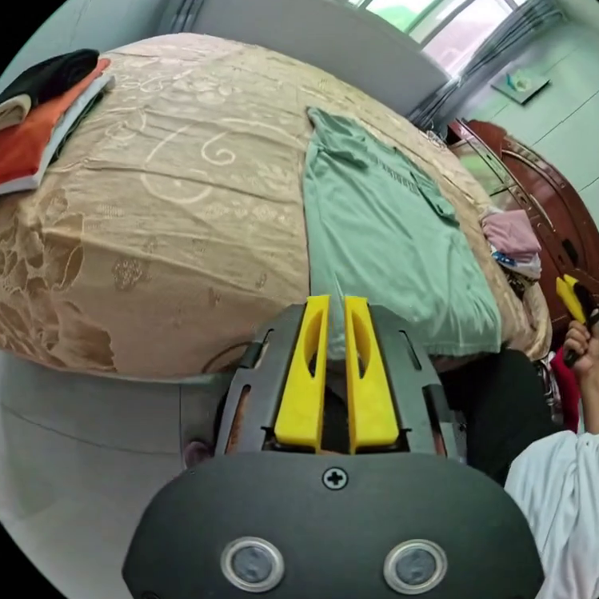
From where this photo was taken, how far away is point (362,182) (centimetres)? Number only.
44.5
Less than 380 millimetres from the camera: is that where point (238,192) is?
yes
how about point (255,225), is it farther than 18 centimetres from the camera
yes
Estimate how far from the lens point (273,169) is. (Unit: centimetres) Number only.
33.5
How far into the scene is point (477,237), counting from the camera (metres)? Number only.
0.740
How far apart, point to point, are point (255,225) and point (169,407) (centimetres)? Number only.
65.3
